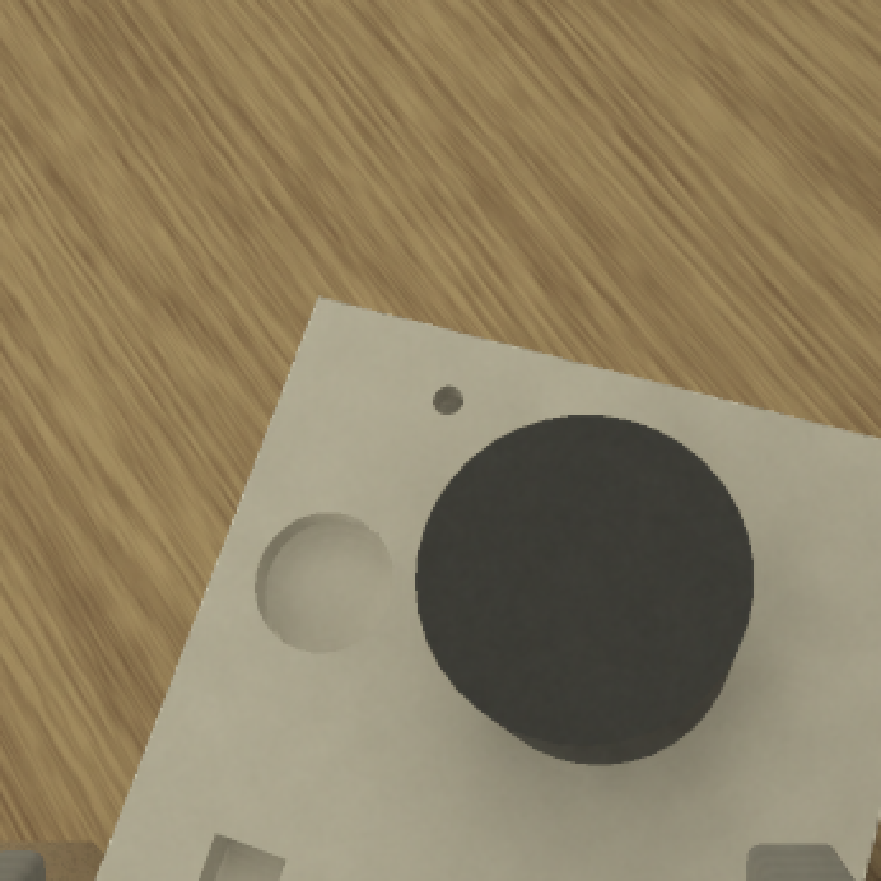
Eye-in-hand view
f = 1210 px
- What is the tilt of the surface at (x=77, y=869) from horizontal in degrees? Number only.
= 90
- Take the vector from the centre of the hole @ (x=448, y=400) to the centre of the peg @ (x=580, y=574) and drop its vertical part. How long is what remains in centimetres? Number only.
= 5.7
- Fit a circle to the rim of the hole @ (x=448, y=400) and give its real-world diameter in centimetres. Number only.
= 0.7
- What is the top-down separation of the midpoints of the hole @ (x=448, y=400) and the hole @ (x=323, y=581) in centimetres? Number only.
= 4.6
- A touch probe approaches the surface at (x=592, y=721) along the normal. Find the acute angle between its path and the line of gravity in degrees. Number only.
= 0
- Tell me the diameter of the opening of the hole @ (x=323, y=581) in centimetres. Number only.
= 2.9
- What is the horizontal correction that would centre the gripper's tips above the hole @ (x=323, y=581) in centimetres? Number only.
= 6.9
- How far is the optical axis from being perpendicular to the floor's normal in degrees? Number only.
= 69
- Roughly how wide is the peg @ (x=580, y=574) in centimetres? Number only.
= 5.3
